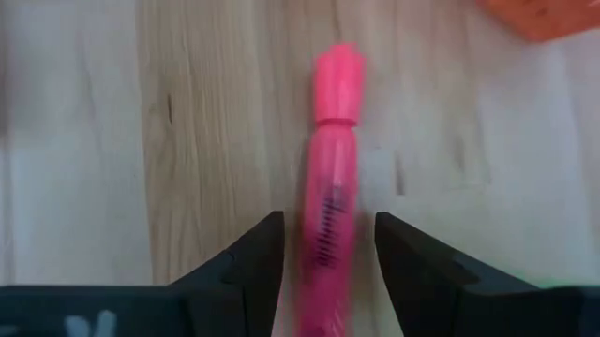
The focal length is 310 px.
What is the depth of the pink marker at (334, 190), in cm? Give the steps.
Real span ~ 1.7 cm
Opposite edges: (304, 189), (356, 192)
Span in the image = sqrt((356 - 304)**2 + (192 - 189)**2) = 52 px
Depth = focal length * real span / span in the image = 310 * 1.7 / 52 = 10.1 cm
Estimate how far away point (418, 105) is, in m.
0.120
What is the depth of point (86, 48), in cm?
10.8
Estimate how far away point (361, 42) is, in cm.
12.0
